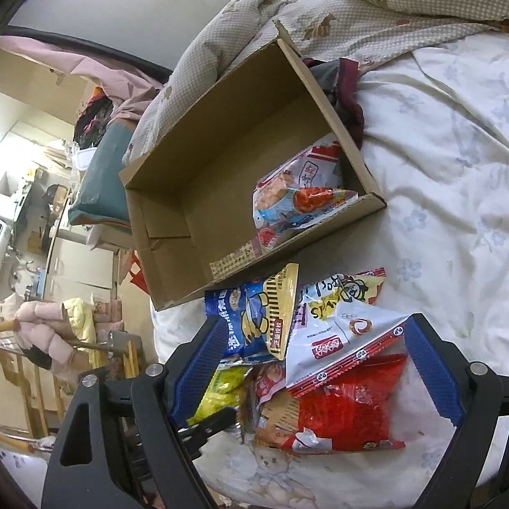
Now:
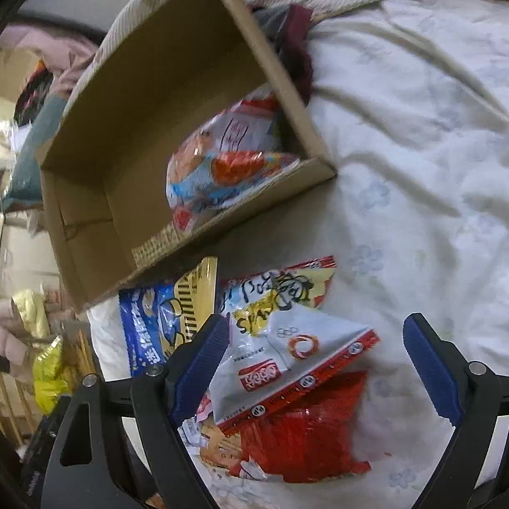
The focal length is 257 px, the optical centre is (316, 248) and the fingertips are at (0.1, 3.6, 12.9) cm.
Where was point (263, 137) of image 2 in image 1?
[330, 176]
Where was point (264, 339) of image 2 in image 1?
[332, 321]
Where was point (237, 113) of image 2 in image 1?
[310, 157]
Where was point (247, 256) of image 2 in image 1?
[318, 266]
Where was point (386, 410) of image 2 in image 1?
[422, 390]
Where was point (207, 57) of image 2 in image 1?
[276, 105]
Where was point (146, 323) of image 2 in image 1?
[231, 315]
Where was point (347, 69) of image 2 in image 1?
[391, 118]
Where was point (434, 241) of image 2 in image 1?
[459, 253]
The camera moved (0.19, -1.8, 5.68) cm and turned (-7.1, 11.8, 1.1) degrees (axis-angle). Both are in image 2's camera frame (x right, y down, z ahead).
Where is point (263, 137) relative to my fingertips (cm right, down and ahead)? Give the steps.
Same point in image 1: (330, 176)
Lens distortion: too large to triangulate
Estimated depth ≈ 17.6 cm
Right of the camera ≈ -3.9 cm
Down from the camera ≈ -8.3 cm
Offset = (right, down, depth) − fingertips = (-3.9, -8.3, 17.6) − (0.1, 3.6, 12.9) = (-4.0, -11.9, 4.7) cm
Would closing now pinch that exact spot? no
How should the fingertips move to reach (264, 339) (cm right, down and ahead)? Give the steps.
Same point in image 1: (332, 321)
Lens distortion: small
Corrected for the turn = (332, 321) rotated by (7.1, -11.8, -1.1) degrees = (280, 288)
Disparity in y = 288 − 339 = -51 px
Pixels from centre = 288 − 248 = 40 px
Depth = (focal length × move down − pixels from centre × move ahead) ÷ disparity = (257 × (-1.8) − 40 × 5.68) ÷ (-51) = (-462.6 − 227.2) ÷ (-51) = -689.8 ÷ (-51) = 13.5 cm
Right of the camera ≈ -2.9 cm
Down from the camera ≈ 5.1 cm
Offset = (right, down, depth) − fingertips = (-2.9, 5.1, 13.5) − (0.1, 3.6, 12.9) = (-3.0, 1.5, 0.6) cm
Would closing now pinch that exact spot? maybe
